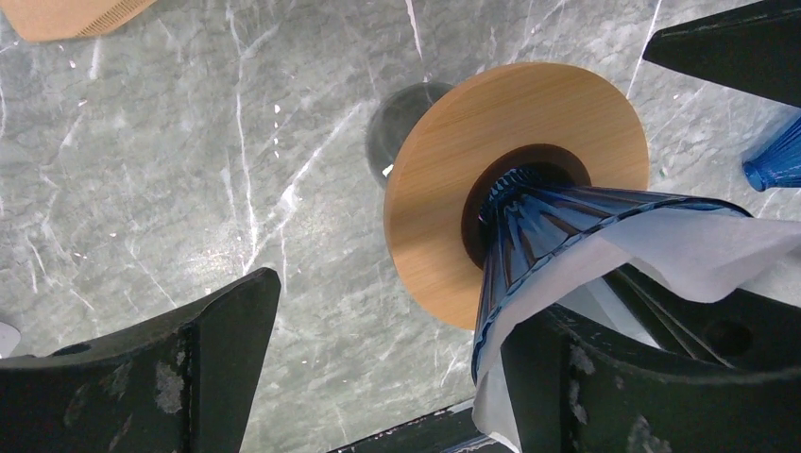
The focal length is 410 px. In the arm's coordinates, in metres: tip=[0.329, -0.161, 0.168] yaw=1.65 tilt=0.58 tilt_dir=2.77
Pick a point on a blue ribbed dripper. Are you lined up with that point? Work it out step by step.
Blue ribbed dripper: pixel (538, 226)
Spot straight below the gripper: (331, 176)
Error right in the image ≈ 0.044 m
Error up in the image ≈ 0.025 m, ignoring height (the point only appears below the landing spot because of the viewpoint)
Image right, in the arm's axes = (cos(yaw), sin(yaw)) = (cos(1.65), sin(1.65)) = (-0.079, 0.997)
Image up, in the arm's axes = (-sin(yaw), cos(yaw)) = (-0.997, -0.079)
Move = error right × image right + error up × image up = 0.044 × (-0.079, 0.997) + 0.025 × (-0.997, -0.079) = (-0.028, 0.042) m
Target = tip + move = (0.329, -0.161) + (-0.028, 0.042) = (0.301, -0.119) m
Distance to move = √((-0.028)² + 0.042²) = 0.050 m
Lined up (within 0.02 m)? 0.050 ≥ 0.02, so no
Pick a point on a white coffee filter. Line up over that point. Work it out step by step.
White coffee filter: pixel (699, 250)
Spot straight below the gripper: (331, 176)
Error right in the image ≈ 0.050 m
Error up in the image ≈ 0.036 m, ignoring height (the point only appears below the landing spot because of the viewpoint)
Image right, in the arm's axes = (cos(yaw), sin(yaw)) = (cos(1.65), sin(1.65)) = (-0.079, 0.997)
Image up, in the arm's axes = (-sin(yaw), cos(yaw)) = (-0.997, -0.079)
Move = error right × image right + error up × image up = 0.050 × (-0.079, 0.997) + 0.036 × (-0.997, -0.079) = (-0.040, 0.047) m
Target = tip + move = (0.329, -0.161) + (-0.040, 0.047) = (0.289, -0.114) m
Distance to move = √((-0.040)² + 0.047²) = 0.062 m
Lined up before the move (within 0.02 m)? 0.062 ≥ 0.02, so no
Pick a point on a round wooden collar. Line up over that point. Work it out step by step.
Round wooden collar: pixel (453, 179)
Spot straight below the gripper: (331, 176)
Error right in the image ≈ 0.032 m
Error up in the image ≈ 0.031 m
Image right, in the arm's axes = (cos(yaw), sin(yaw)) = (cos(1.65), sin(1.65)) = (-0.079, 0.997)
Image up, in the arm's axes = (-sin(yaw), cos(yaw)) = (-0.997, -0.079)
Move = error right × image right + error up × image up = 0.032 × (-0.079, 0.997) + 0.031 × (-0.997, -0.079) = (-0.033, 0.029) m
Target = tip + move = (0.329, -0.161) + (-0.033, 0.029) = (0.296, -0.132) m
Distance to move = √((-0.033)² + 0.029²) = 0.044 m
Lined up before the move (within 0.02 m)? 0.044 ≥ 0.02, so no
